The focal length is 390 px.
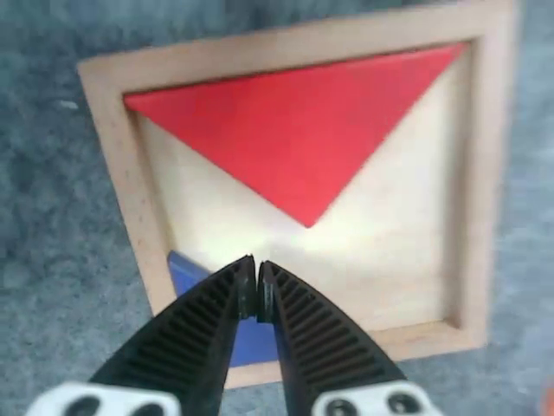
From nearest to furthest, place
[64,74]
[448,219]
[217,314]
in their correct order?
[217,314] < [64,74] < [448,219]

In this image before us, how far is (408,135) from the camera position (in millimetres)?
140

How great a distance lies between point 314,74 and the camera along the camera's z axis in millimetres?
125

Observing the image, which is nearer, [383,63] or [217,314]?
[217,314]

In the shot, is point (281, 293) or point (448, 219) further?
point (448, 219)

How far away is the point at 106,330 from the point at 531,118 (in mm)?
180

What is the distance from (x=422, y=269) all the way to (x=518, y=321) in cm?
5.9

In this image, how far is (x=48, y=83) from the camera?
0.12 meters

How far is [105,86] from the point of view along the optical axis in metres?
0.12

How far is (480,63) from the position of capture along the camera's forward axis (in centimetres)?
13.4

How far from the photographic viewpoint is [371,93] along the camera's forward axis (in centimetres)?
12.8

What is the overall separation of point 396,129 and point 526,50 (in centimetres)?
5.2

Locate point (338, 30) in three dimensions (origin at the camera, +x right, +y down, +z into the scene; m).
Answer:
(0.020, -0.054, 0.122)

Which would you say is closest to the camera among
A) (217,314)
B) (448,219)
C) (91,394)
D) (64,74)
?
(91,394)

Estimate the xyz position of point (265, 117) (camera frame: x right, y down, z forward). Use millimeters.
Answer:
(-3, -28, 127)

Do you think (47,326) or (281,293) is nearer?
(281,293)

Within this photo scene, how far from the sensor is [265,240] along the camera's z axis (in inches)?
5.83

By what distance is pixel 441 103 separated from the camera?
0.14 m

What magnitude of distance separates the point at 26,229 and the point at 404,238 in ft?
0.46

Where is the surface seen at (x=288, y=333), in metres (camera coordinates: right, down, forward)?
(0.004, 0.031, 0.096)

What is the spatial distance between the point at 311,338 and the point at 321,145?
64mm

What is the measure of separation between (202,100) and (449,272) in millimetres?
117

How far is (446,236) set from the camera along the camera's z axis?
0.506 feet
